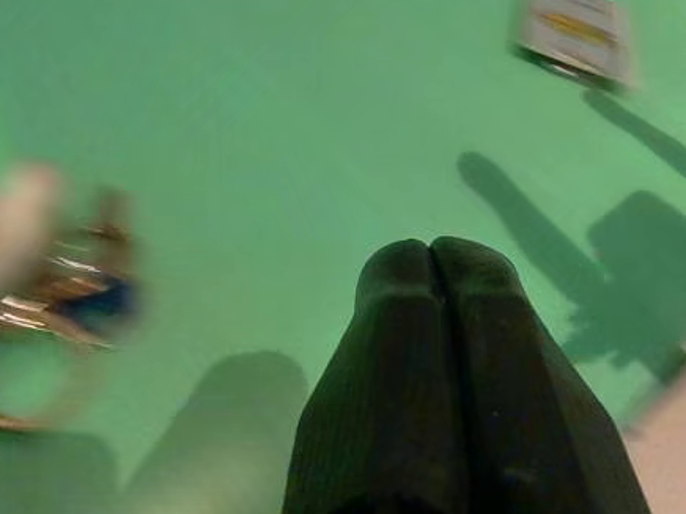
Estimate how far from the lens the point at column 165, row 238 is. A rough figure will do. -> approximately 18 cm
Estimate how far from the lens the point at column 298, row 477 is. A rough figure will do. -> approximately 7 cm
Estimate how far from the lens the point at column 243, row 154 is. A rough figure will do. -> approximately 20 cm
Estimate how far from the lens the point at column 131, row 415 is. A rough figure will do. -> approximately 15 cm
